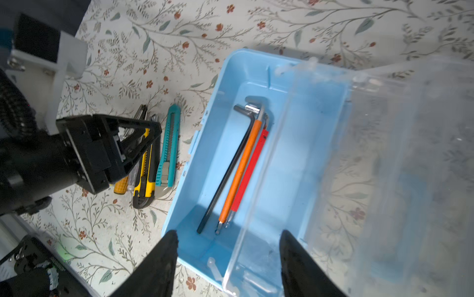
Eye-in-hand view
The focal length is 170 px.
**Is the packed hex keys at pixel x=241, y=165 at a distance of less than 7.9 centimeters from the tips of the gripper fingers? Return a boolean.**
False

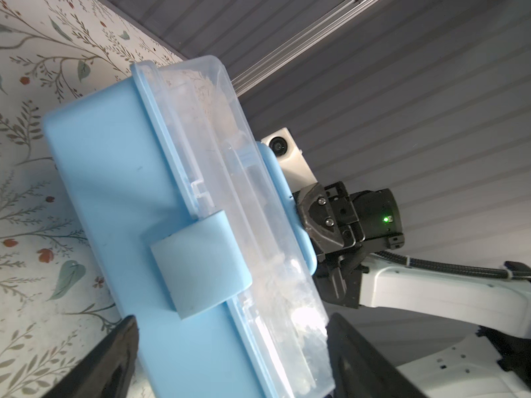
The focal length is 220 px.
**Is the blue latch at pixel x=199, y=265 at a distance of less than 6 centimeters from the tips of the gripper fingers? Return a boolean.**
True

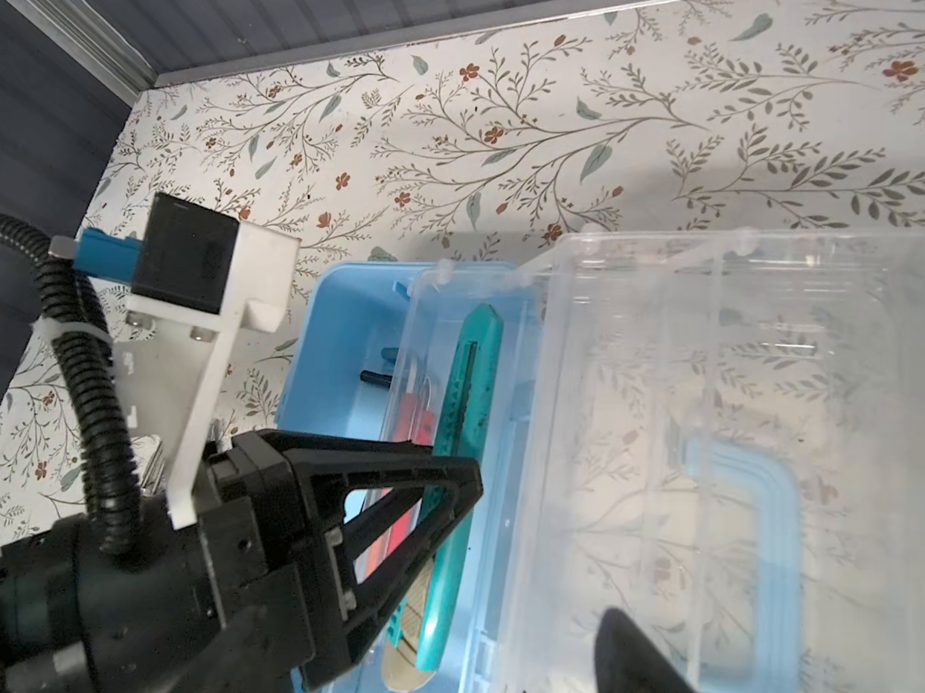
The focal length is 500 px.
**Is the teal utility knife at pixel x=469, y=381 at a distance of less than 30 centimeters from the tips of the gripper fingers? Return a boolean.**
True

